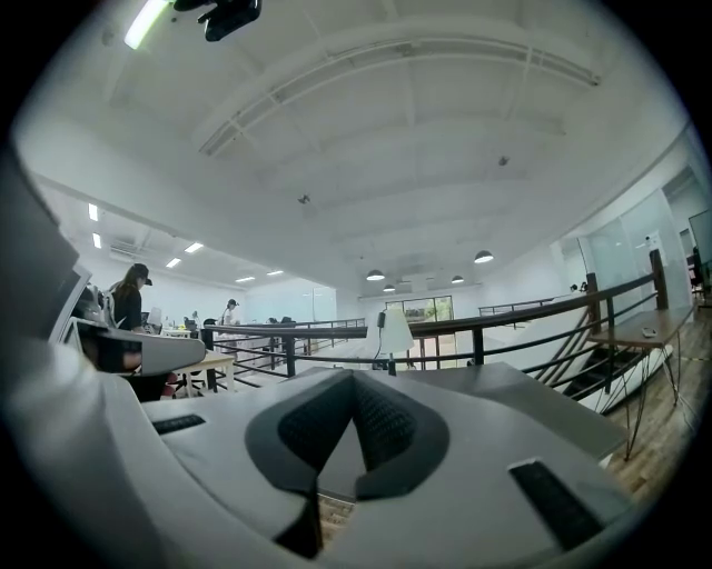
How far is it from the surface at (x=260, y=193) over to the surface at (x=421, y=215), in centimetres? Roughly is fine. 343
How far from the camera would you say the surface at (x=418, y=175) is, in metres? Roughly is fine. 2.64
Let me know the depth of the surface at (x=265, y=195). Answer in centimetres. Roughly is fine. 262
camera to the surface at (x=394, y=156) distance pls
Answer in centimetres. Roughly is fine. 227
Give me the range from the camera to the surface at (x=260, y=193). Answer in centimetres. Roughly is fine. 254
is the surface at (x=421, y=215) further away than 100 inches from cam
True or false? True
